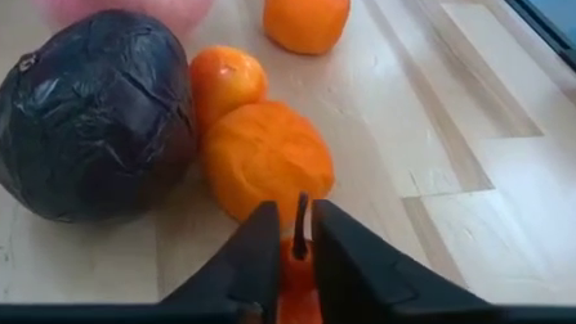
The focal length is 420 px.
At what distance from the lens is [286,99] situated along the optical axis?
187 millimetres

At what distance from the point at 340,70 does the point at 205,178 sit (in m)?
0.094

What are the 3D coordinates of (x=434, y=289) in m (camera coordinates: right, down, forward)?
(0.022, 0.019, 0.064)

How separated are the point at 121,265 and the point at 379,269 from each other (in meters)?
0.089

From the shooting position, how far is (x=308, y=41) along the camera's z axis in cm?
20.0

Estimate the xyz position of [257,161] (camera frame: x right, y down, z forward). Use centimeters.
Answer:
(-0.9, 0.0, 12.6)

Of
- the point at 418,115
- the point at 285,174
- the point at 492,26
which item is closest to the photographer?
the point at 285,174

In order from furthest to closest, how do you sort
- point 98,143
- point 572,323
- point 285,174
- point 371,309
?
point 285,174
point 98,143
point 371,309
point 572,323

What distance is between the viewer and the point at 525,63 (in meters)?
0.243

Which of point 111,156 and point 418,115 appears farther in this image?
point 418,115

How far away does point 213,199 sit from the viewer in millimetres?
148

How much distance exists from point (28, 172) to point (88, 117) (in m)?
0.021

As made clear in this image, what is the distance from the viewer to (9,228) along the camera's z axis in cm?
12.7

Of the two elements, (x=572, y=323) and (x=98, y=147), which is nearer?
(x=572, y=323)

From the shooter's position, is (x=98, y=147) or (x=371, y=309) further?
(x=98, y=147)

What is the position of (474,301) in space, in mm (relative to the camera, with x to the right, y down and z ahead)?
(27, 20, 62)

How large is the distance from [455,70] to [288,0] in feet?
0.324

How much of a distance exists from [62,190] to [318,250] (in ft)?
0.211

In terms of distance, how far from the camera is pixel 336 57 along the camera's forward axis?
0.703ft

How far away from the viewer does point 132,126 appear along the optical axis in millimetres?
101

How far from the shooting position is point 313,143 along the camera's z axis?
0.445ft

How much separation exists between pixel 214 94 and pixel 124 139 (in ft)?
0.167

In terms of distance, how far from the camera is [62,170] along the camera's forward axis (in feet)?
0.321
